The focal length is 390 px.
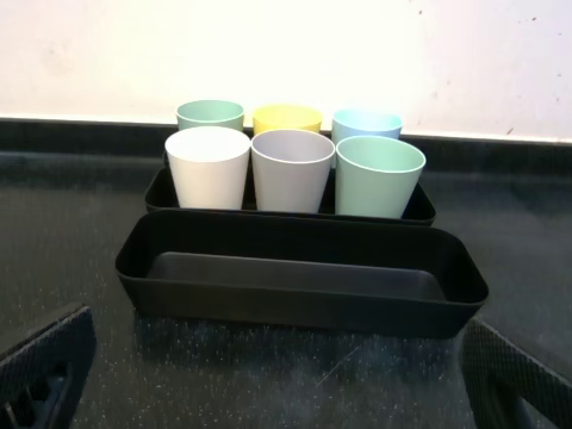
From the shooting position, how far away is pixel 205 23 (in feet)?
1.406

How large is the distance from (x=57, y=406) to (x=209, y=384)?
177 millimetres

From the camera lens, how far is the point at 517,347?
84 millimetres

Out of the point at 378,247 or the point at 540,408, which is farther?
the point at 378,247

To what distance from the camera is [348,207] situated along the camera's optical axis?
0.348 meters

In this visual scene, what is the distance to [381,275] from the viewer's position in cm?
33.8

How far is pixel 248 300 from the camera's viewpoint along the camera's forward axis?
26.8 centimetres

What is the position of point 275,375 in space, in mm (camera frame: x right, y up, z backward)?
(-7, -106, -254)

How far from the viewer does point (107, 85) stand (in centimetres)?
46.3

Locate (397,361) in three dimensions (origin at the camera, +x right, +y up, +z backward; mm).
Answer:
(76, -101, -271)

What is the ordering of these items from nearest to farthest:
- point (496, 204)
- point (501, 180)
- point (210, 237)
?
point (210, 237) < point (496, 204) < point (501, 180)

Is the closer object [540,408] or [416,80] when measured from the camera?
[540,408]

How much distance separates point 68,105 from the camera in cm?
47.5

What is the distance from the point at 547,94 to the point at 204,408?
1.635 feet

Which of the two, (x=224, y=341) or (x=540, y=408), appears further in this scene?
(x=224, y=341)

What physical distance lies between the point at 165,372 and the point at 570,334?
0.297m

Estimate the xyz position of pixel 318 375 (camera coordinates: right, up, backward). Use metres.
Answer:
(0.021, -0.107, -0.257)

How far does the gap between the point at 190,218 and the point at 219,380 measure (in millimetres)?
136

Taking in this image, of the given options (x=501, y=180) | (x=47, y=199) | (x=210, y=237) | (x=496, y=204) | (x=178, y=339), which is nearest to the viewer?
(x=178, y=339)

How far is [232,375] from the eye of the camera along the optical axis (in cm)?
25.1

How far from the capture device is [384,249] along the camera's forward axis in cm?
33.8

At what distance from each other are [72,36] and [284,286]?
384 millimetres

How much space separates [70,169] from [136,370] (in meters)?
0.323
